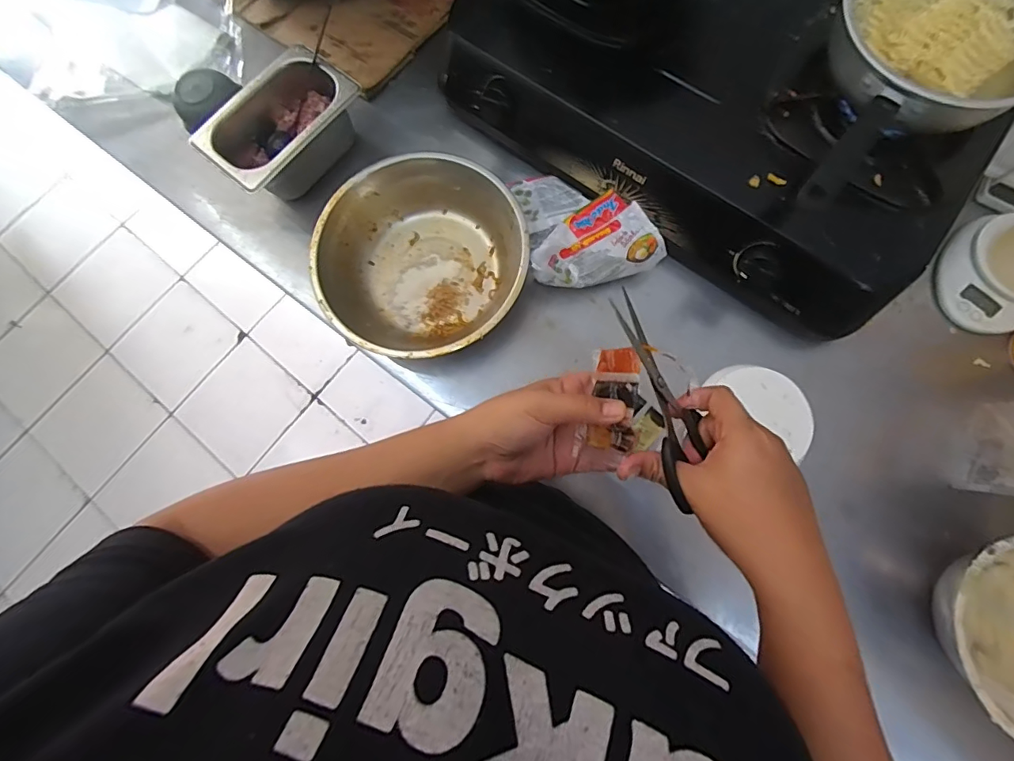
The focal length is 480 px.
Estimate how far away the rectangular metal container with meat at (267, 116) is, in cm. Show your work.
Edges: (235, 182), (342, 75)
True size ≈ 18.5 cm
Size in pixels = √((342 - 235)² + (182 - 75)²) = 151 px
Distance from the camera = focal length · true size / size in pixels = 480 · 18.5 / 151 = 58.8 cm
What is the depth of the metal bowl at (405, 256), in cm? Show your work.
Edges: (309, 255), (529, 255)
True size ≈ 25.4 cm
Size in pixels = 529 - 309 = 220 px
Distance from the camera = focal length · true size / size in pixels = 480 · 25.4 / 220 = 55.4 cm
